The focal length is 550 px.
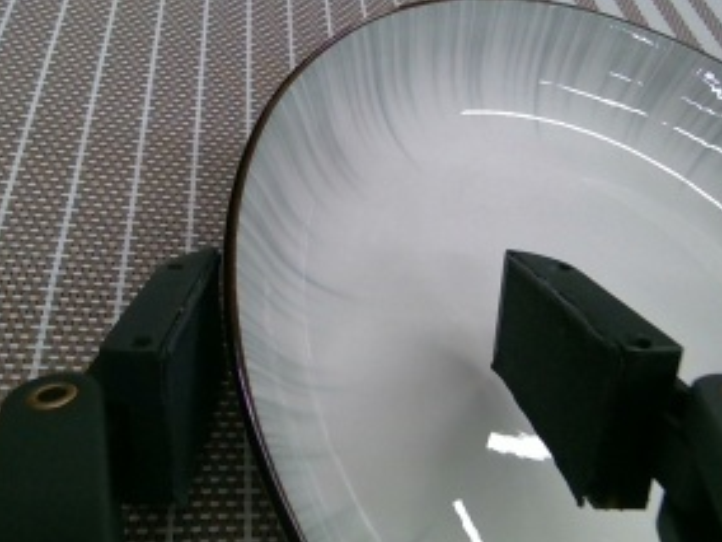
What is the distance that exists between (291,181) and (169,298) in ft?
0.114

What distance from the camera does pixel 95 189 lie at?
0.117m

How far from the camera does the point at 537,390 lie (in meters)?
0.087

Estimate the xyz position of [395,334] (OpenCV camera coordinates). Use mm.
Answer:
(7, 13, 118)

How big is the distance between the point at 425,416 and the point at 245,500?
0.125 feet

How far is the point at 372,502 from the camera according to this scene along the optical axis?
0.087m

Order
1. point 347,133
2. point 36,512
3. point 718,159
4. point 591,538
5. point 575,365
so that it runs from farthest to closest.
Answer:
point 718,159, point 347,133, point 591,538, point 575,365, point 36,512

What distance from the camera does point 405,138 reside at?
14.1cm

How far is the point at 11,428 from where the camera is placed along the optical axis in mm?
54

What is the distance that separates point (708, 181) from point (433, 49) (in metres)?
0.090

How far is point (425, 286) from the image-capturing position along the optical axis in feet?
0.417

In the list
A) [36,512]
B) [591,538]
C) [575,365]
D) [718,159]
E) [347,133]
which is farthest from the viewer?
[718,159]

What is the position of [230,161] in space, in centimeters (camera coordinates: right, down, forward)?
(-3.2, -2.7, 13.2)

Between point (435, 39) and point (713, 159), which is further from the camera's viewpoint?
point (713, 159)

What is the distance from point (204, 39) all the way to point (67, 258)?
7.8cm

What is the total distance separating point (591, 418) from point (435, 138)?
0.091 metres

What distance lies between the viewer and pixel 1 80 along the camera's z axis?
0.404ft

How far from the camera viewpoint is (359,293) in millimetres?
119

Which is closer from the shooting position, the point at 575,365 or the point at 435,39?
the point at 575,365

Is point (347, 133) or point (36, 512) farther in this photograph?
point (347, 133)

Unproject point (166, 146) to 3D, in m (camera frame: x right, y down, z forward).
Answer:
(-0.047, -0.030, 0.128)

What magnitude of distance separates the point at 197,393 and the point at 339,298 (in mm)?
46

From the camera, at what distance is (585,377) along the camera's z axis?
74 mm
